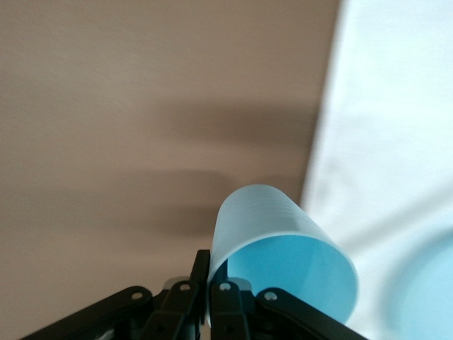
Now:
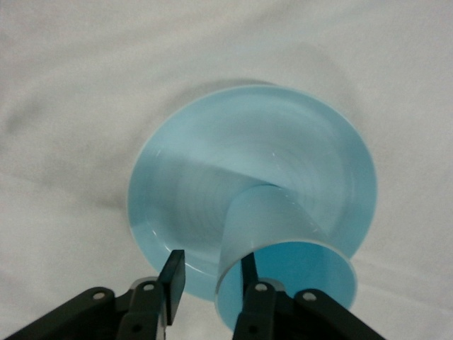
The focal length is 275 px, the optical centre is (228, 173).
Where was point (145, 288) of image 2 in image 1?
on the gripper
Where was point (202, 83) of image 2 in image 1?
[424, 236]
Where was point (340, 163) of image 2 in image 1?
out of view
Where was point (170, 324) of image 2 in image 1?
on the gripper
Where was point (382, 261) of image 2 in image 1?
out of view
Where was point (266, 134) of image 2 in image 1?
out of view
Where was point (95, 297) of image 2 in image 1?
on the gripper
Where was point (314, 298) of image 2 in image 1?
on the gripper
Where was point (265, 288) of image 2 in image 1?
on the gripper
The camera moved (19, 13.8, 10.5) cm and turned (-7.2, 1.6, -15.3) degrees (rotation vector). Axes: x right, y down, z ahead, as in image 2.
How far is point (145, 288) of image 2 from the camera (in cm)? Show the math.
Match in image 1: it moves with the camera, so can't triangulate
Estimated depth ≈ 11.7 cm
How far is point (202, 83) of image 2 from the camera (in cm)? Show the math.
Match in image 1: (424, 236)
Lens distortion: small
Without the rotation = (424, 236) rotated by (7.2, -1.6, 15.3) degrees = (389, 246)
Parallax in x = 389 − 202 = 187 px
Pixels from centre = 389 − 228 = 161 px
Depth = (focal length × move right − pixels from centre × move ahead) ÷ parallax = (275 × 19 − 161 × 10.5) ÷ 187 = (5225 − 1690.5) ÷ 187 = 3534.5 ÷ 187 = 18.9 cm
